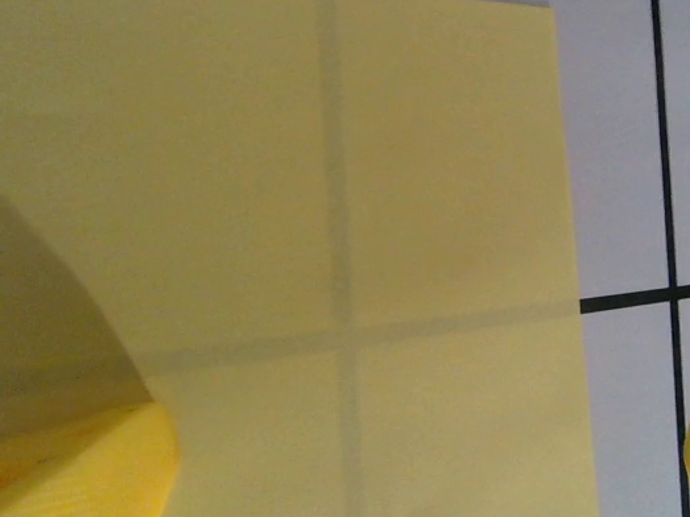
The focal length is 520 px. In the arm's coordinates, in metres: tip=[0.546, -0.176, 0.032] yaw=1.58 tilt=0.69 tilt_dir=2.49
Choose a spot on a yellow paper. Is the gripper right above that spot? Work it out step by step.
Yellow paper: at (297, 182)
Spot straight below the gripper: (384, 404)
Offset right in the image: about -0.020 m
Offset up in the image: about 0.046 m
Image right, in the arm's axes = (cos(yaw), sin(yaw)) = (cos(1.58), sin(1.58)) = (-0.009, 1.000)
Image up, in the arm's axes = (-sin(yaw), cos(yaw)) = (-1.000, -0.009)
Move = offset right * image right + offset up * image up = -0.020 * (-0.009, 1.000) + 0.046 * (-1.000, -0.009) = (-0.046, -0.020) m
New position = tip + move = (0.546, -0.176) + (-0.046, -0.020) = (0.500, -0.196) m
Length of the move = sqrt((-0.046)^2 + (-0.020)^2) = 0.050 m
Lined up (within 0.02 m)? 0.050 >= 0.02, so no
